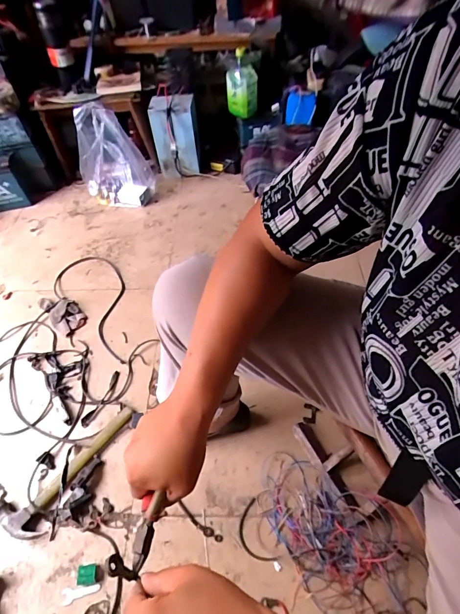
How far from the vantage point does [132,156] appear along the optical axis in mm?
1261

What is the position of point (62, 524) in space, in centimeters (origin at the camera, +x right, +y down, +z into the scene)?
(-34.1, 44.3, 72.2)

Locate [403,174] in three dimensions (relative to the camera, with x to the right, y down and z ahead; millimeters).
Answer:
(118, -90, 240)

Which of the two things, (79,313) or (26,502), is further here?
(79,313)

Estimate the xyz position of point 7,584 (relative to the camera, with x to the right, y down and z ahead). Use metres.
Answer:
(-0.422, 0.526, 0.674)

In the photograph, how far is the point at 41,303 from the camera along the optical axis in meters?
1.066

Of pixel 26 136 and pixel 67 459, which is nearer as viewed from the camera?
pixel 67 459

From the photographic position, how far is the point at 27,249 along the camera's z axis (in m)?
1.230

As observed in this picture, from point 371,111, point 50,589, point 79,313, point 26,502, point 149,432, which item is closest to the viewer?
point 371,111

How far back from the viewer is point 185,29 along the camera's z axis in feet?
4.804

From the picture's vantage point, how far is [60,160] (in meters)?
1.420

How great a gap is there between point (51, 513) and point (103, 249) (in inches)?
30.98

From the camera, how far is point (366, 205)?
27.7 cm

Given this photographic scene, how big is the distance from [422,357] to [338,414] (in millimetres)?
245

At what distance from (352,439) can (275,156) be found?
83.7cm

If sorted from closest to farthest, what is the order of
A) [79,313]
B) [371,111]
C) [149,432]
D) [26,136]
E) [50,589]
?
[371,111] → [149,432] → [50,589] → [79,313] → [26,136]

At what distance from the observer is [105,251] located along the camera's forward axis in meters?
1.202

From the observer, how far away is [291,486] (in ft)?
2.407

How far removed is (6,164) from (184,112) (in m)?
0.660

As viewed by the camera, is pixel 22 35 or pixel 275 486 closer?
pixel 275 486

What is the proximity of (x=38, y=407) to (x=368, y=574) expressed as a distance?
0.796 metres

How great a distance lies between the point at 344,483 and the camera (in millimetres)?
747

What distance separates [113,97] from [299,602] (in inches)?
61.77
